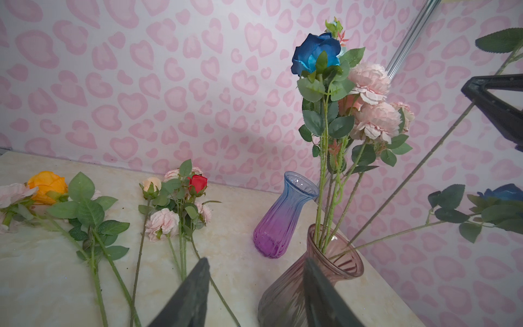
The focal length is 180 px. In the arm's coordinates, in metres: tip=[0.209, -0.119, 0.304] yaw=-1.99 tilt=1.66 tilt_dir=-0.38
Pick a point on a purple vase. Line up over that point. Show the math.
Purple vase: at (278, 221)
Going straight down, the gripper lands: below the picture
Error right in the picture: about 0.158 m
Error up in the picture: about 0.332 m
Picture right, in the arm's axes = (cos(yaw), sin(yaw)) = (cos(-1.99), sin(-1.99)) = (-0.407, -0.913)
Picture up, in the arm's axes = (-sin(yaw), cos(yaw)) = (0.913, -0.407)
Move = error right * picture right + error up * picture up = 0.158 * (-0.407, -0.913) + 0.332 * (0.913, -0.407) = (0.239, -0.279) m
Target = tip + move = (0.209, -0.119) + (0.239, -0.279) = (0.448, -0.398) m
Distance to move = sqrt(0.239^2 + (-0.279)^2) = 0.367 m
Lined up to begin with (within 0.02 m)? 0.367 >= 0.02, so no
